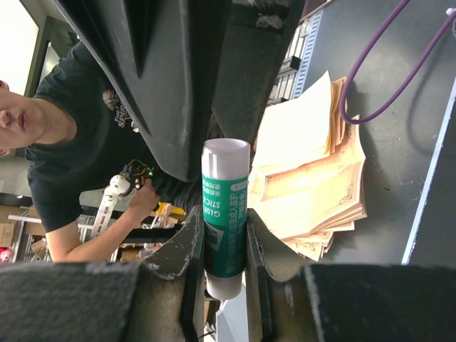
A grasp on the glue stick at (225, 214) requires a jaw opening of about 0.017m.
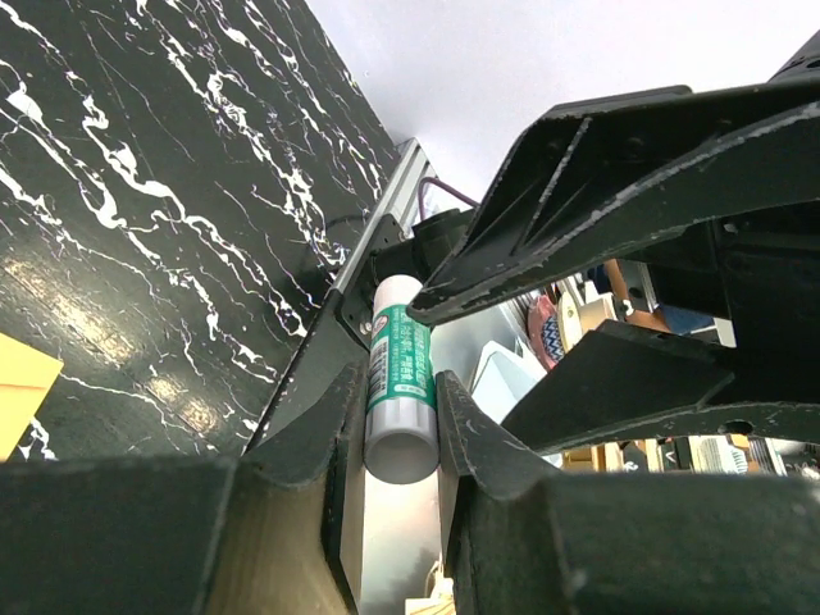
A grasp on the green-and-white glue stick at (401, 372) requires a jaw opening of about 0.017m.
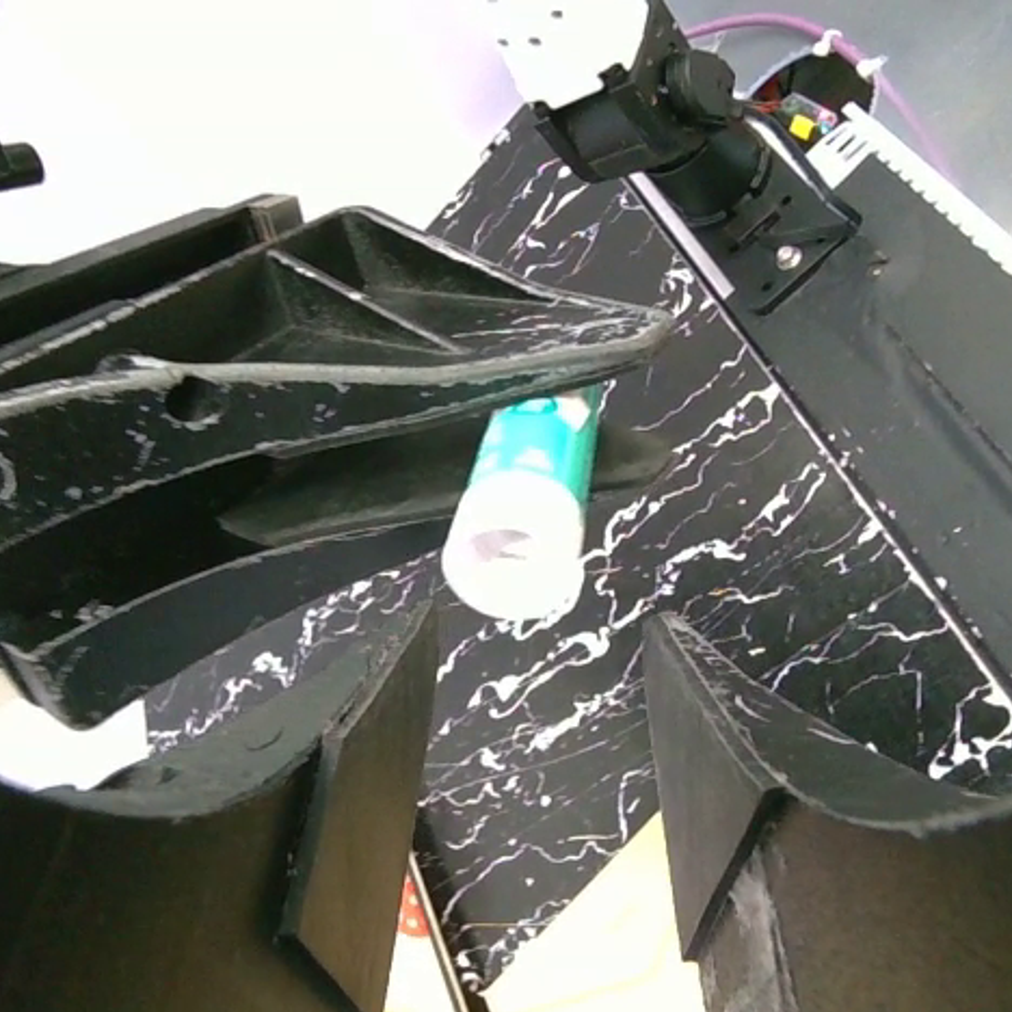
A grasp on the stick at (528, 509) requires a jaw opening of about 0.019m.
